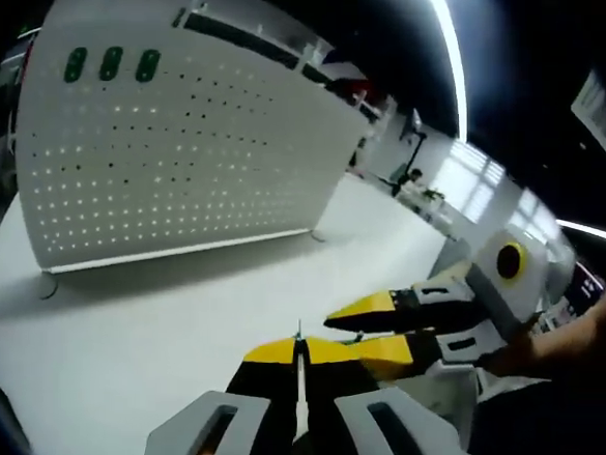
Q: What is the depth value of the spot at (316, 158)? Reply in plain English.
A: From where the picture was taken, the spot at (316, 158) is about 491 mm away.
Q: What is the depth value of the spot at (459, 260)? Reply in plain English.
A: From where the picture was taken, the spot at (459, 260) is about 830 mm away.
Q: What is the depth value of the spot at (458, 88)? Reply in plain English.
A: From where the picture was taken, the spot at (458, 88) is about 2145 mm away.
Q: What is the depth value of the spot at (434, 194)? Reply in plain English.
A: From where the picture was taken, the spot at (434, 194) is about 3362 mm away.
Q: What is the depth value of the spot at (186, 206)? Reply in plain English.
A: From where the picture was taken, the spot at (186, 206) is about 338 mm away.
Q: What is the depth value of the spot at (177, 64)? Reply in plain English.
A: From where the picture was taken, the spot at (177, 64) is about 189 mm away.
